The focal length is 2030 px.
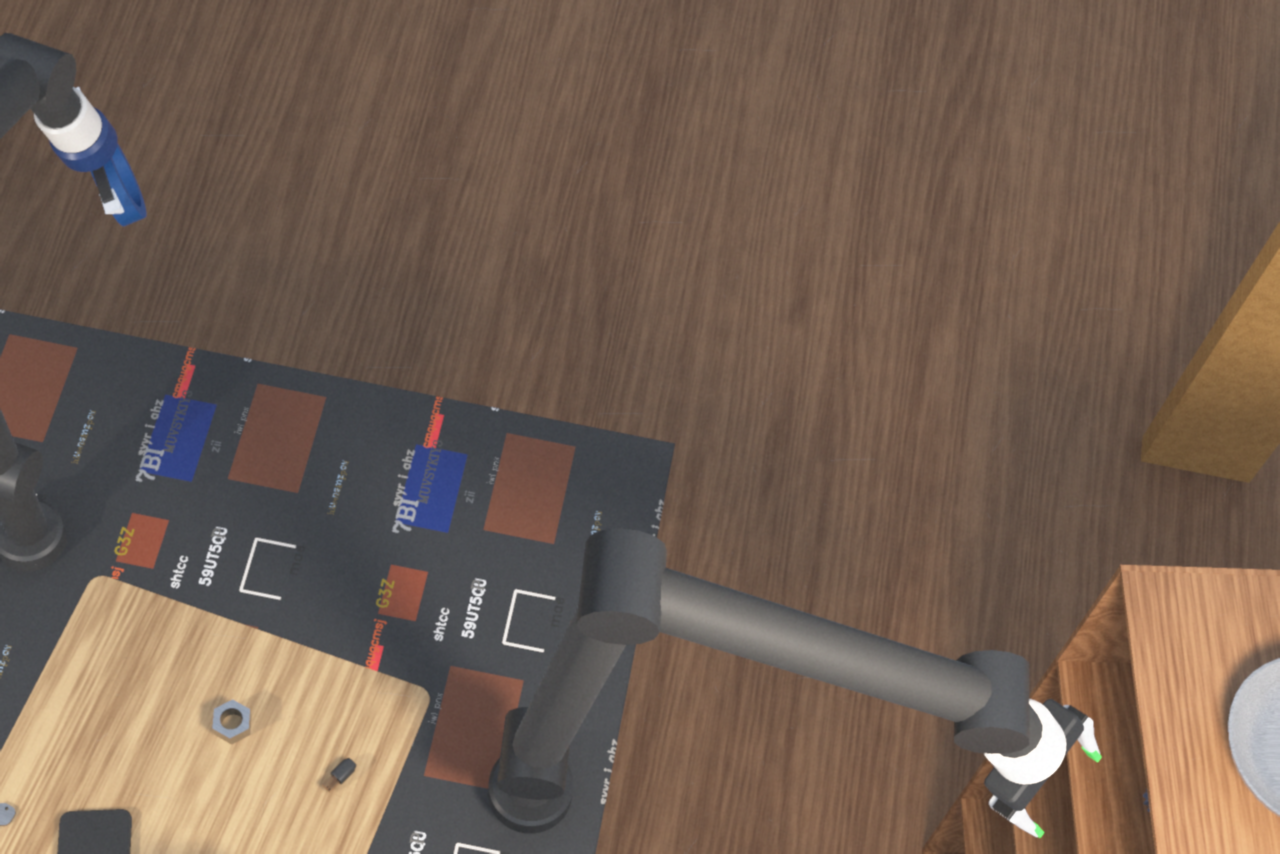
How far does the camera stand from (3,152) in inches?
137.89

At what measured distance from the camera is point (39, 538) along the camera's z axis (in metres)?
2.245

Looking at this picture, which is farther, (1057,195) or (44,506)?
(1057,195)

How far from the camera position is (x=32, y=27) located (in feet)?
11.927

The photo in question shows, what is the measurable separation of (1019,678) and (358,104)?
6.924 ft

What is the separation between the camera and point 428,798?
2.183 metres

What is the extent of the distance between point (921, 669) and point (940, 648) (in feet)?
4.656

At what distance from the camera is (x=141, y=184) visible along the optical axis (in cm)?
349.5

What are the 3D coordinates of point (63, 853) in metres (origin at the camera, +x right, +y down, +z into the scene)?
(-0.601, 0.444, 2.112)

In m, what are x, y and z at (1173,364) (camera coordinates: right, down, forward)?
(0.920, -0.108, 3.497)

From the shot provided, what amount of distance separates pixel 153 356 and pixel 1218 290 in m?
1.987

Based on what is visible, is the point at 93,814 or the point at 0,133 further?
the point at 93,814

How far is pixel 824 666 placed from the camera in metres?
1.767

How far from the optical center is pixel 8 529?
221.2 centimetres

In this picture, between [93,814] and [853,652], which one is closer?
[853,652]

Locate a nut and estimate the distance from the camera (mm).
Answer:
(227, 711), 2196 mm

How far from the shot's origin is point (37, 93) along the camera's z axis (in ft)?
6.260

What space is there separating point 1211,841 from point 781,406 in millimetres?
1488
